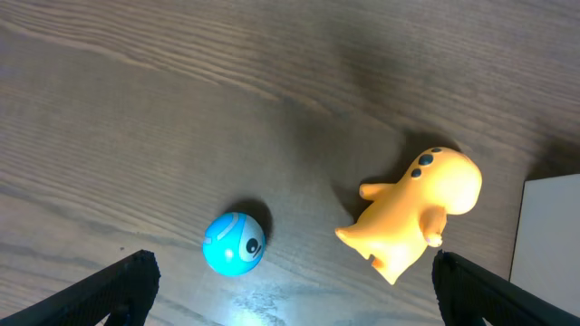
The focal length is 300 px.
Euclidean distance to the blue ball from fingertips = 176mm.
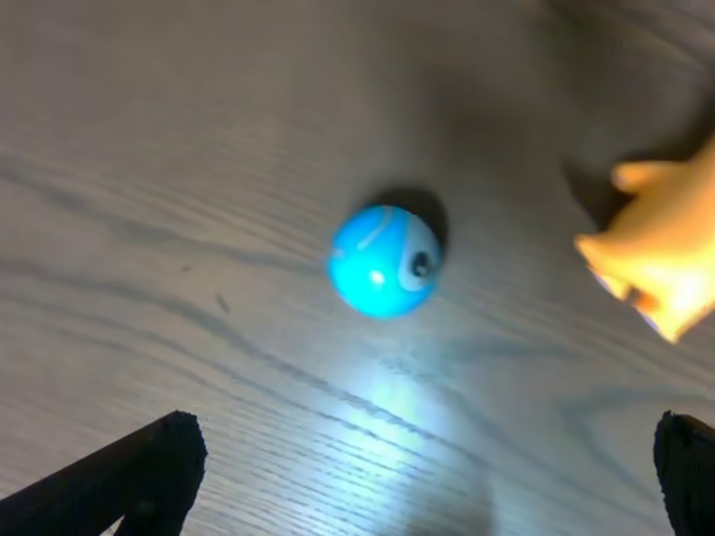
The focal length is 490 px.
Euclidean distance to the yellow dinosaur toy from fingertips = 190mm.
